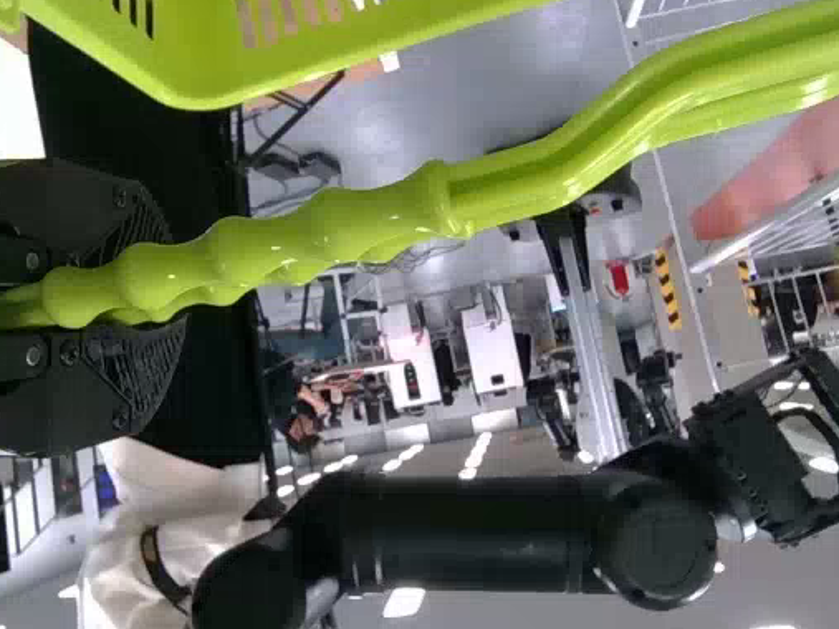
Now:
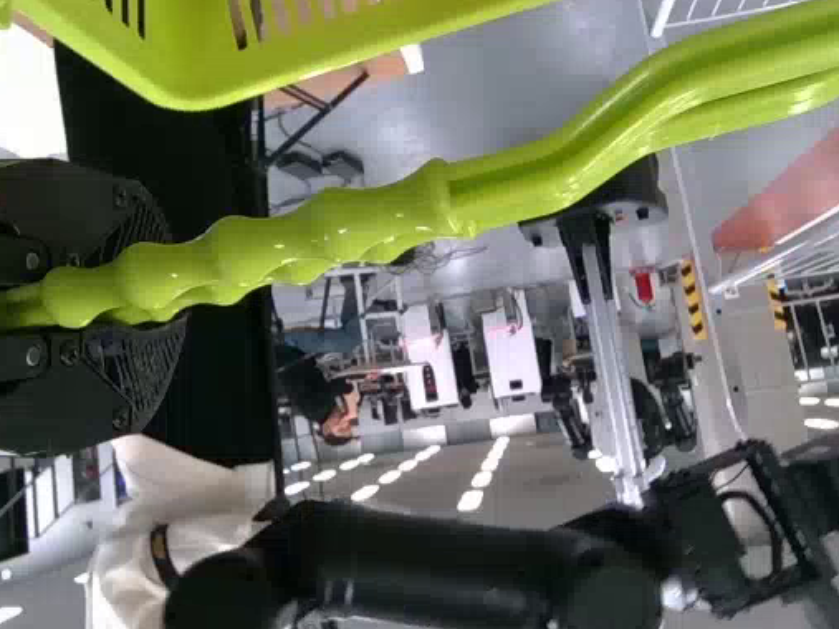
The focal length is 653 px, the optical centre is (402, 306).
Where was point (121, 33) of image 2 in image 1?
[129, 34]
